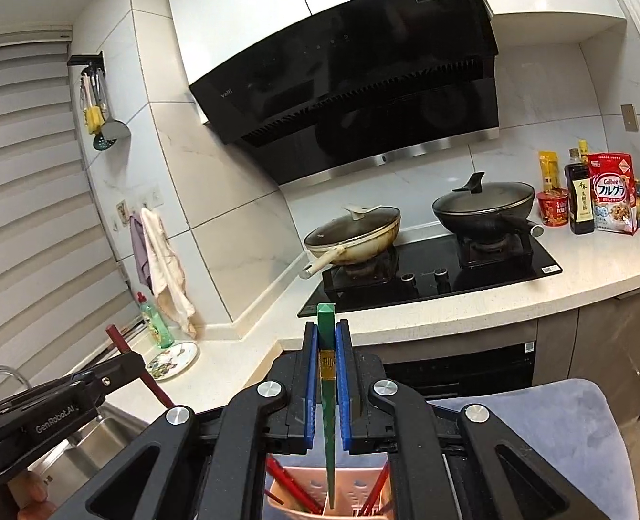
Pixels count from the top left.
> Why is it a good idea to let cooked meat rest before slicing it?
Resting lets the juices settle back through the meat, so less runs out when it's cut.
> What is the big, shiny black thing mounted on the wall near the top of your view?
A range hood.
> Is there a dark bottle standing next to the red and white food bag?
Yes, just to its left.
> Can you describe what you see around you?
I'm in a kitchen with pale marble-look tiles, a light countertop and a striped blind on the left. Two lidded pans sit on a black gas stove beneath a large black range hood, with a few food packages to the right. In front of me, my gripper is over a pink container with sticks in it.
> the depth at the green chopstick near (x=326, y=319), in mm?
121
